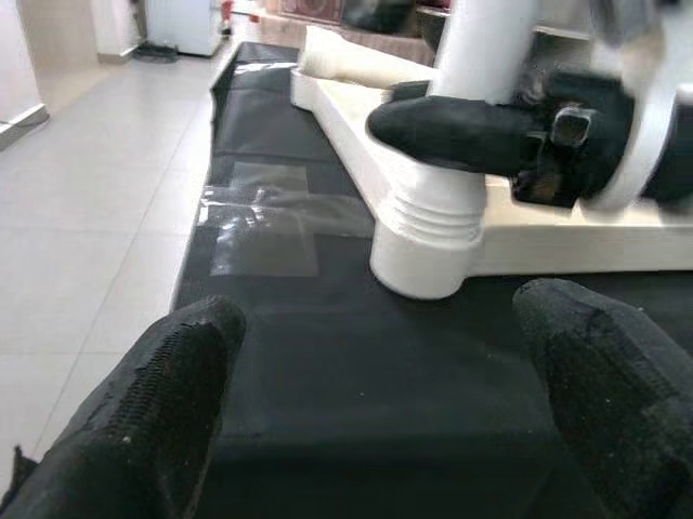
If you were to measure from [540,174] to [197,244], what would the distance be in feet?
0.65

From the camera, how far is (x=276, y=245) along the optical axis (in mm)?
283

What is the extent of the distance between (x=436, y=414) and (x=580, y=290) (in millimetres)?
124

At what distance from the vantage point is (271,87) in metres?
0.57

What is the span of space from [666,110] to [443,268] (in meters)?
0.12

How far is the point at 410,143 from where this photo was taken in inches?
7.73

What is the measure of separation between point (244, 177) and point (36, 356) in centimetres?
83.1

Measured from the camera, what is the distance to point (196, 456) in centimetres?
7.2

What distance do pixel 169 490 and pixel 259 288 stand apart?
185 millimetres

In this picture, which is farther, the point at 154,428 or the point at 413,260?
the point at 413,260

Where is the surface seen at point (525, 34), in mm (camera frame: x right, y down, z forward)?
(77, -96, 182)

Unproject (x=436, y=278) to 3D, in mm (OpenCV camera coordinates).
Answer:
(50, 10, 235)

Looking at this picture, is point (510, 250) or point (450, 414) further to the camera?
point (510, 250)

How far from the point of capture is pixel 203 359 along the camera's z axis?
0.255 ft

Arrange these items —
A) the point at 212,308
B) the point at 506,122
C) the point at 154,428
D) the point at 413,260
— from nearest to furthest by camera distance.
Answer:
the point at 154,428, the point at 212,308, the point at 506,122, the point at 413,260

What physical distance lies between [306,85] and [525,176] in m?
0.35

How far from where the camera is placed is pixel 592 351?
73 millimetres

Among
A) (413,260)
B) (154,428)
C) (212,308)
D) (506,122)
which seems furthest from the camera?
(413,260)

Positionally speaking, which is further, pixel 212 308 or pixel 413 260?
pixel 413 260

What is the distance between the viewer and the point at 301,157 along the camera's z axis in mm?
408

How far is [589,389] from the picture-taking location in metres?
0.07

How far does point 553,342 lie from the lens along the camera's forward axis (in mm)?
82

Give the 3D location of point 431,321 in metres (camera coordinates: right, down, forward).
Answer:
(0.048, 0.034, 0.242)
